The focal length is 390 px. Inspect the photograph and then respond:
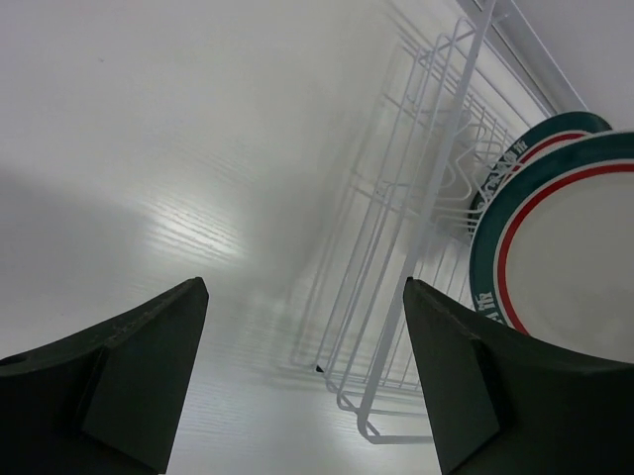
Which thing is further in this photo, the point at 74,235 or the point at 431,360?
the point at 74,235

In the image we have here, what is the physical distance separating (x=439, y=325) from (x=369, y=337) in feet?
1.15

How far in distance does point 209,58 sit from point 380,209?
230 millimetres

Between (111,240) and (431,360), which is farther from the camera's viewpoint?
(111,240)

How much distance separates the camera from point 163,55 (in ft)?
0.96

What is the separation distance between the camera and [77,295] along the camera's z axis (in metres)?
0.27

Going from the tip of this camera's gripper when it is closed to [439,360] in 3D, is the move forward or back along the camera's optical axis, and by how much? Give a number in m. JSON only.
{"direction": "back", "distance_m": 0.044}

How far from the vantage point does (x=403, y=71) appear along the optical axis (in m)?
0.44

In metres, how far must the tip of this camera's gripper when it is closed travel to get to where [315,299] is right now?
0.25

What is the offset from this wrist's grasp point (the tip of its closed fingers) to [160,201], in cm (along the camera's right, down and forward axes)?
(-11.7, -4.7, 15.1)

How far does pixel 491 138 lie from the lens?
21.08 inches

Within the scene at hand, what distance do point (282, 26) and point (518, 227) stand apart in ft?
0.88

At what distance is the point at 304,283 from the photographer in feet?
1.27

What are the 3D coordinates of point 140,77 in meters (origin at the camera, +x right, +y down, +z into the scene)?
(-0.133, -0.118, 0.284)

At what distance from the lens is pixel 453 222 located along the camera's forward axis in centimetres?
51.1

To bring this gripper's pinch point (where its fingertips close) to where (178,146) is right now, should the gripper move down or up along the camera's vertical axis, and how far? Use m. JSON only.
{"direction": "up", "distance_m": 0.090}

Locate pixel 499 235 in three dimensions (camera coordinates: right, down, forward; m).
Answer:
(0.150, -0.002, 0.324)

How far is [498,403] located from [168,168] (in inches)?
11.36

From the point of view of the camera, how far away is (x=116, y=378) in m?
0.08

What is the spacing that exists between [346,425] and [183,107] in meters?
0.37

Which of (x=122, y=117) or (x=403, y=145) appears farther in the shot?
(x=403, y=145)

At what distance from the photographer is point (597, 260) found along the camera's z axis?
291mm

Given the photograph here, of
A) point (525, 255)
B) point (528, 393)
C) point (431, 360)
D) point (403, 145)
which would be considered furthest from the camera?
point (403, 145)

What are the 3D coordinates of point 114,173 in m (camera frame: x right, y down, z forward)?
(-0.150, -0.047, 0.280)

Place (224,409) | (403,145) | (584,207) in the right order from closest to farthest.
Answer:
1. (584,207)
2. (224,409)
3. (403,145)

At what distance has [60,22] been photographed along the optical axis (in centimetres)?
25.5

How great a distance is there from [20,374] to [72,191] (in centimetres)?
24.9
